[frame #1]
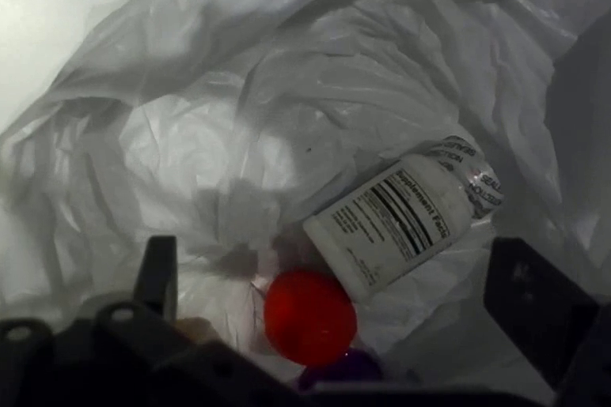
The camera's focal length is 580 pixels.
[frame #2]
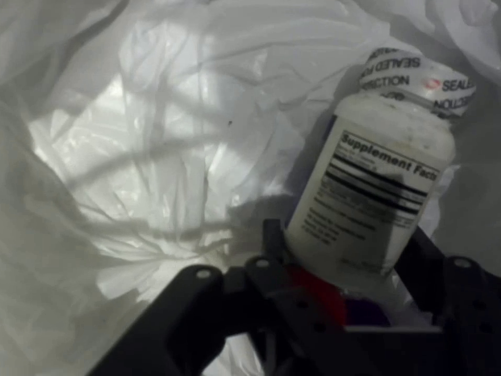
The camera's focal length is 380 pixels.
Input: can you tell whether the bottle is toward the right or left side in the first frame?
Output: right
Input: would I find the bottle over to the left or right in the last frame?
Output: right
